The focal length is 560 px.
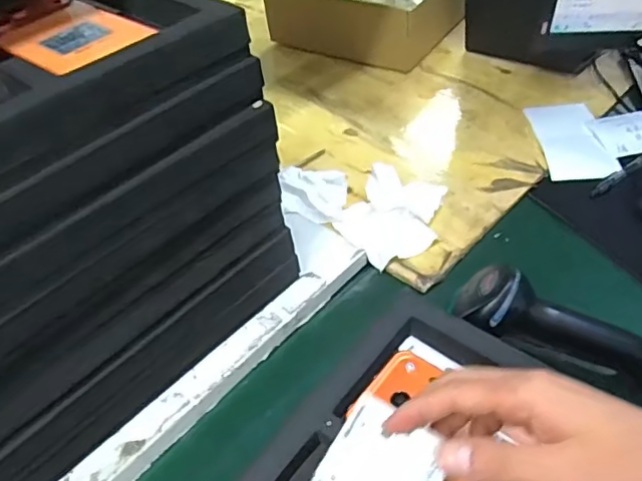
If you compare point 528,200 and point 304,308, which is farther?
point 528,200

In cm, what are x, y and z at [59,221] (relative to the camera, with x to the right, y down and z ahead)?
(-14.9, -1.0, 33.2)

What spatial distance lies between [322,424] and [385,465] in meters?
0.066

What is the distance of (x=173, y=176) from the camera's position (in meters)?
0.372

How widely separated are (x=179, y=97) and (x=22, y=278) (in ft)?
0.458

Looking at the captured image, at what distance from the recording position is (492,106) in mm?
726

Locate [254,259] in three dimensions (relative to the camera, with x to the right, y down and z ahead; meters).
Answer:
(-0.056, 0.016, 0.480)

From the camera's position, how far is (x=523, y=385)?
28.7 cm

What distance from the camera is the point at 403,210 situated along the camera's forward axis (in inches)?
23.02

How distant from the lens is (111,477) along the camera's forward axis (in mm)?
418

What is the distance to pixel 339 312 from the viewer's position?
513 millimetres

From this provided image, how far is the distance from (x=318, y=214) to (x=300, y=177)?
0.240 ft

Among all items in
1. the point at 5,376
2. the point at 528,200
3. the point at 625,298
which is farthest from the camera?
the point at 528,200

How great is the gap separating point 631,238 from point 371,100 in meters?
0.378

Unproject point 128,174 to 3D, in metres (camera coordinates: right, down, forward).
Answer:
(-0.116, -0.040, 0.350)

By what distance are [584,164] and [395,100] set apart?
0.262 meters

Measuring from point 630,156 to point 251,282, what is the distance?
0.461 m

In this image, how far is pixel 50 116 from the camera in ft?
1.003

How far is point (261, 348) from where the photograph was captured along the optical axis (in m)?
0.486

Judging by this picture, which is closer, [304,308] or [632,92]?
[304,308]

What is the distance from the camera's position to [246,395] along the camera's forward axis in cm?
47.4

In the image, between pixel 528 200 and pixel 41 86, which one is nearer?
pixel 41 86

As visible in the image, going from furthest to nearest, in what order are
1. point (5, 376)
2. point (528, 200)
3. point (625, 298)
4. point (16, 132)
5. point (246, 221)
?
point (528, 200), point (625, 298), point (246, 221), point (5, 376), point (16, 132)
